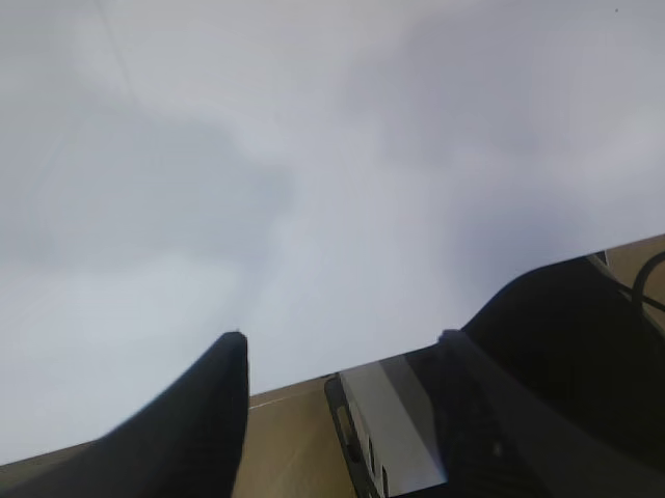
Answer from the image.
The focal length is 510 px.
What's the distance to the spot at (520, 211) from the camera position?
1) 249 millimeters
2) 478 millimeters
1
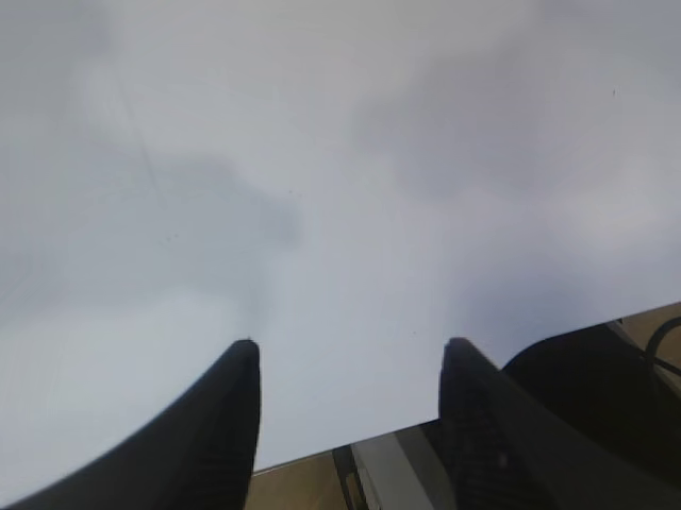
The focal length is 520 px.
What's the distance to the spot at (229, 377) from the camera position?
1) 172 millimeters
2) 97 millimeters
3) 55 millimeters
2
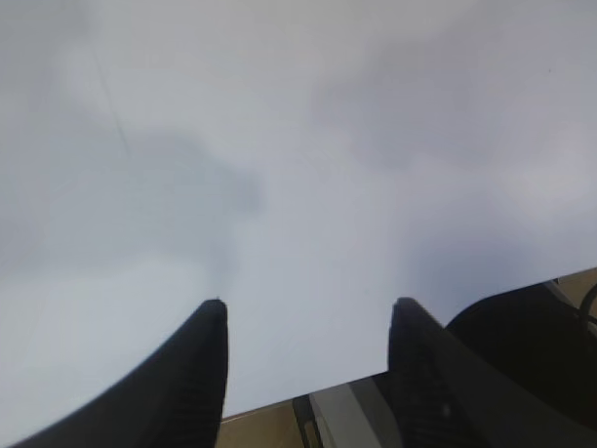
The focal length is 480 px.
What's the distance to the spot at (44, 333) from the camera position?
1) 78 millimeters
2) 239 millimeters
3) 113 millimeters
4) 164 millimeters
2
